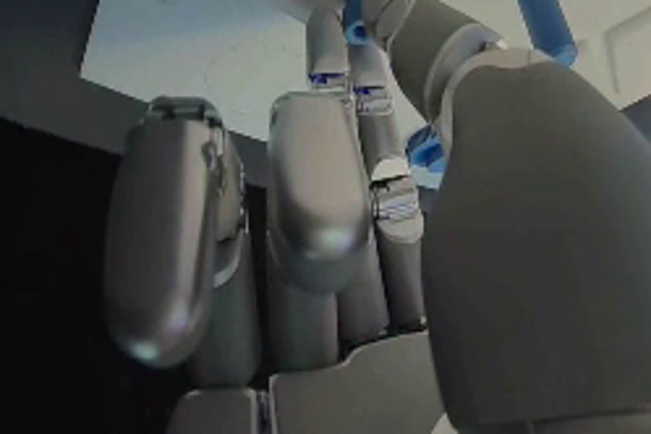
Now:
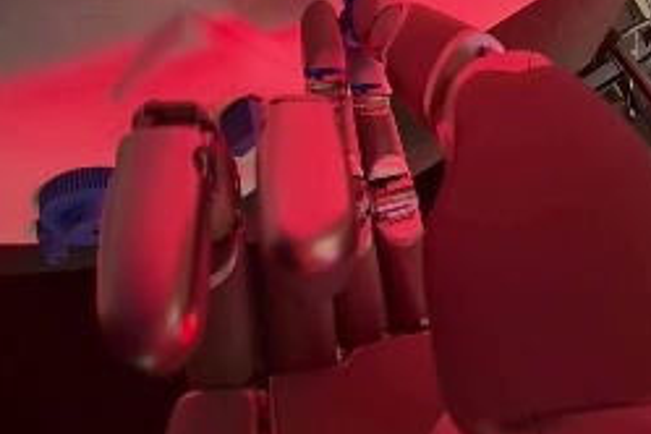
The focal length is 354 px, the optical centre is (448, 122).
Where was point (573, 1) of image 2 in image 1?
out of view
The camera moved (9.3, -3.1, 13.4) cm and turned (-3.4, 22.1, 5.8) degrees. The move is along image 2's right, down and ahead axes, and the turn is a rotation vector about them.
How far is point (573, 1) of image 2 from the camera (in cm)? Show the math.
Same point in image 1: out of view, so can't triangulate
Depth by eye ≈ 31.4 cm
